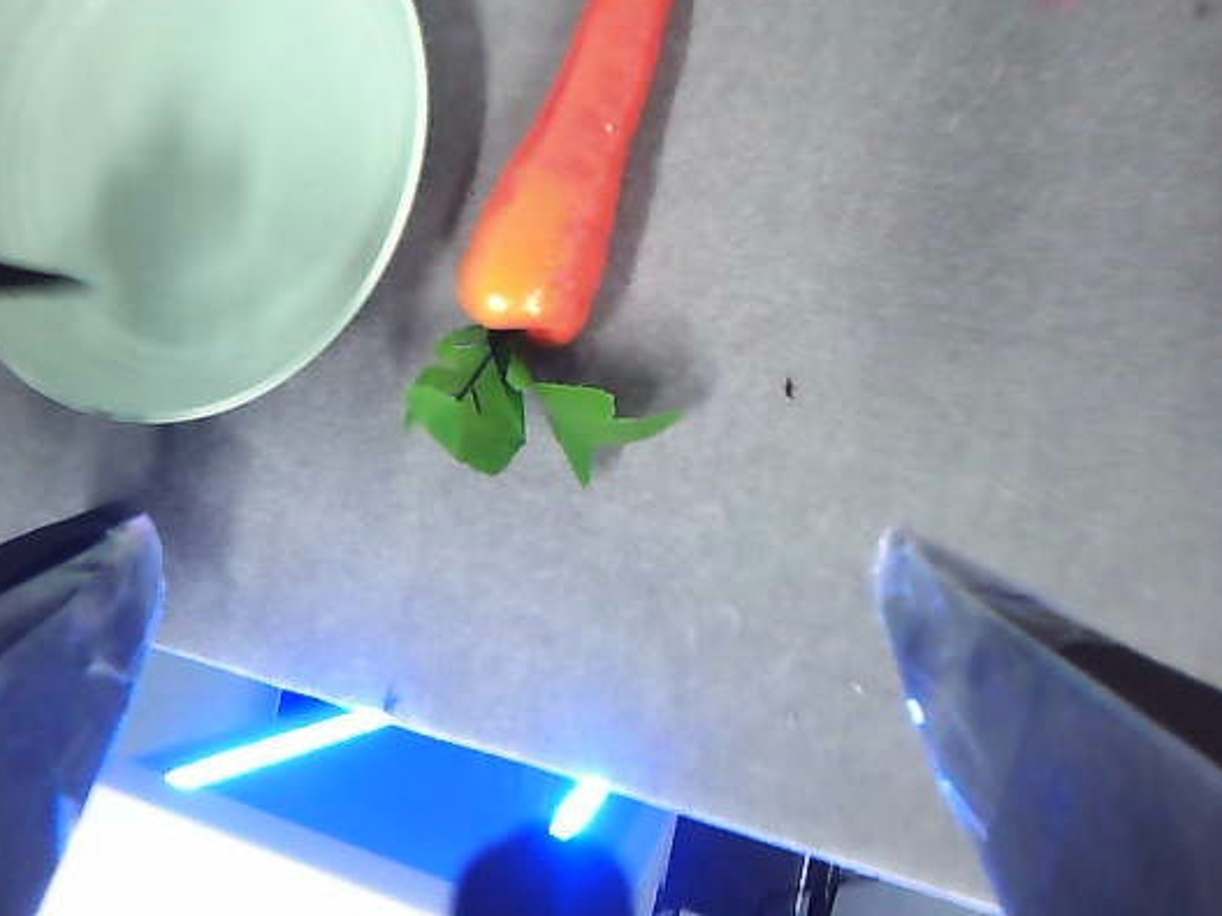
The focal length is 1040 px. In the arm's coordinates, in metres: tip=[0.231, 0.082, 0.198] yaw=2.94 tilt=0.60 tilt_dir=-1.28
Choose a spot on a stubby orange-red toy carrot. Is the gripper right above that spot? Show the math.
Stubby orange-red toy carrot: pixel (569, 151)
Going straight down, the gripper lands at: (718, 536)
Offset right in the image: about -0.037 m
Offset up in the image: about 0.113 m
Image right, in the arm's axes = (cos(yaw), sin(yaw)) = (cos(2.94), sin(2.94)) = (-0.980, 0.200)
Image up, in the arm's axes = (-sin(yaw), cos(yaw)) = (-0.200, -0.980)
Move = offset right * image right + offset up * image up = -0.037 * (-0.980, 0.200) + 0.113 * (-0.200, -0.980) = (0.014, -0.118) m
Goal = tip + move = (0.231, 0.082) + (0.014, -0.118) = (0.245, -0.036) m
Length of the move = sqrt(0.014^2 + (-0.118)^2) = 0.119 m
Lined up (within 0.02 m)? 0.119 >= 0.02, so no
